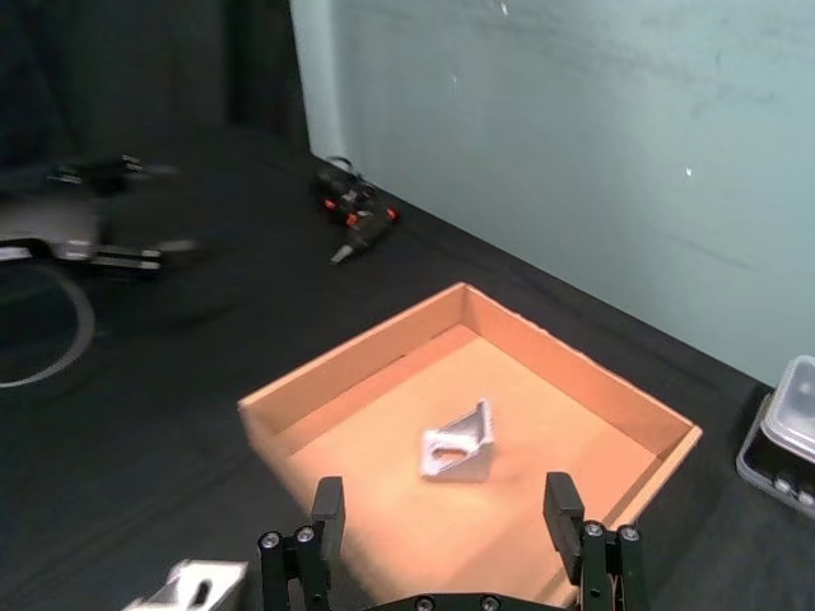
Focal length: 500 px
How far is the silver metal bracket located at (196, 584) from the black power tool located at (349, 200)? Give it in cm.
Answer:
37.8 cm
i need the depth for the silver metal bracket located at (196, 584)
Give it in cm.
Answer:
25.5 cm
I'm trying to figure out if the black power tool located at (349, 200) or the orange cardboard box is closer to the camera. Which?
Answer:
the orange cardboard box
